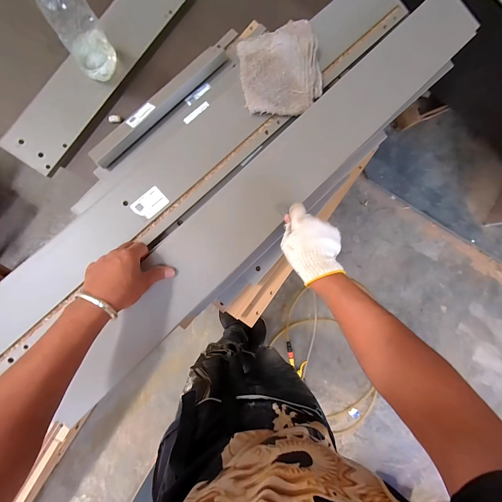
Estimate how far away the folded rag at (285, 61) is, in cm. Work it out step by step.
Edge pixels: (291, 20), (291, 116)
True span ≈ 18.7 cm
Span in pixels = 116 − 20 = 96 px
Focal length ≈ 250 px
Depth = focal length × true span ÷ span in pixels = 250 × 18.7 ÷ 96 = 48.7 cm
